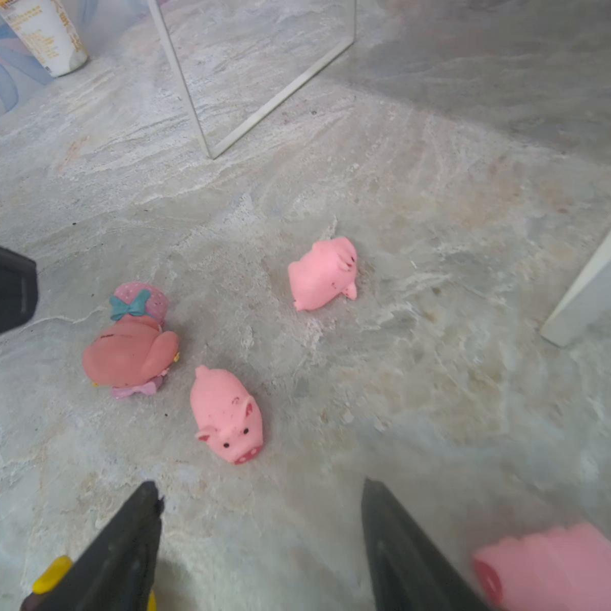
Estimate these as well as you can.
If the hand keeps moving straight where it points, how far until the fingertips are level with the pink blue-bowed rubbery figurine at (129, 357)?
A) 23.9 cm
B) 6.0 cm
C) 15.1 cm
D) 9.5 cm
D)
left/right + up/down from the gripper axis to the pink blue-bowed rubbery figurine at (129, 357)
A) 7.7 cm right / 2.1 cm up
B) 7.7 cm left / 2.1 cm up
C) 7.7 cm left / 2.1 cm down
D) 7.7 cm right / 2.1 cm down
C)
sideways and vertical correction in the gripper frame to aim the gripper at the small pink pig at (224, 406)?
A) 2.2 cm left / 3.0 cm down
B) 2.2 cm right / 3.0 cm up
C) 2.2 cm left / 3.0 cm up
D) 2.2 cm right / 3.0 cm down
A)
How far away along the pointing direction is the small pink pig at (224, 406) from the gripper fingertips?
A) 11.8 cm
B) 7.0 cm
B)
